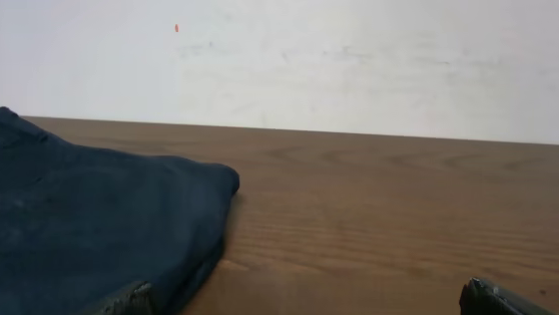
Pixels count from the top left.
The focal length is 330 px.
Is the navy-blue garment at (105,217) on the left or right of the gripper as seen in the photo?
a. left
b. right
a
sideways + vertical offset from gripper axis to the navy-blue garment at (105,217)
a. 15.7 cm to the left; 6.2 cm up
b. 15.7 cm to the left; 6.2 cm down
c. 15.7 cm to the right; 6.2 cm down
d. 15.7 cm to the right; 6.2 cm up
b
